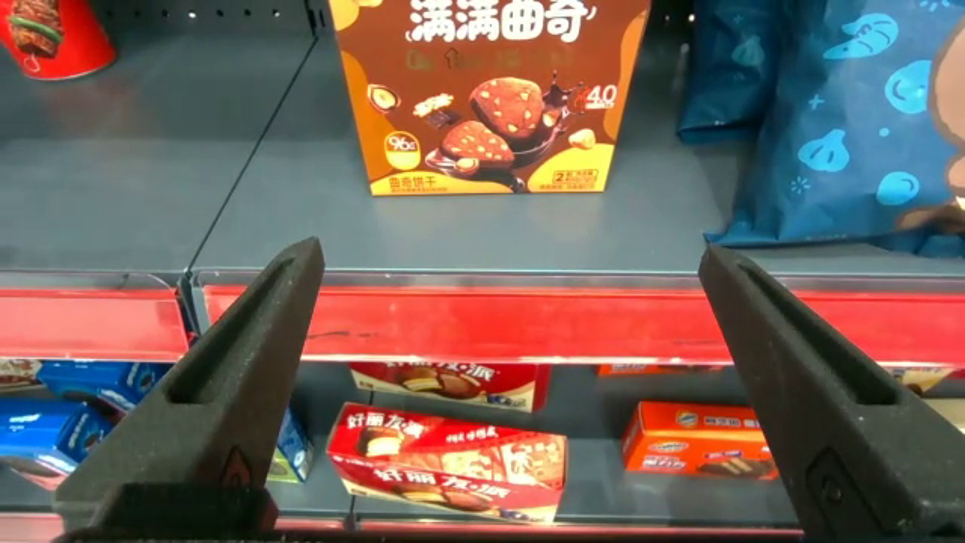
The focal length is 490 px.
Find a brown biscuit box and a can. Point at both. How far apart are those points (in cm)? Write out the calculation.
Brown biscuit box: pixel (487, 80), depth ≈ 22.1 cm
Can: pixel (58, 46), depth ≈ 37.2 cm
Gap across the image ≈ 33.6 cm
Depth gap = 37.2 - 22.1 = 15.1 cm
Distance = sqrt(gap across the image^2 + depth gap^2) = sqrt(33.6^2 + 15.1^2) = 36.8 cm
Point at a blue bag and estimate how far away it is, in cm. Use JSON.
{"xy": [855, 178], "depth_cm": 20.5}
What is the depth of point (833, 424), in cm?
7.4
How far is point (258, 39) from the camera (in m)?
0.424
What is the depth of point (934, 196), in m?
0.199
